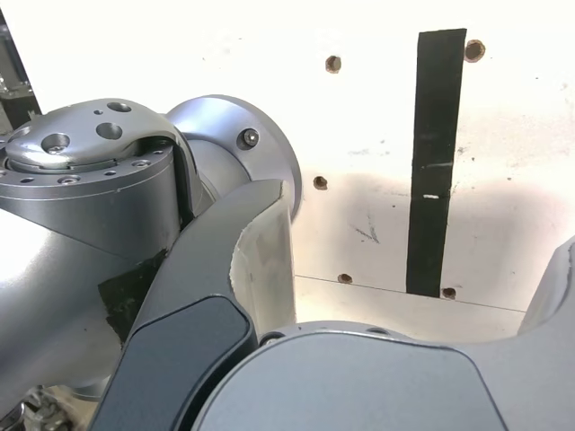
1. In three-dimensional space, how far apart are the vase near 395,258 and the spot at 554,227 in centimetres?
I can't tell, because I don't see any vase.
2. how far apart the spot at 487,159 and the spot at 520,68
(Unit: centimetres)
4cm
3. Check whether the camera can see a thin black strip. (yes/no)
yes
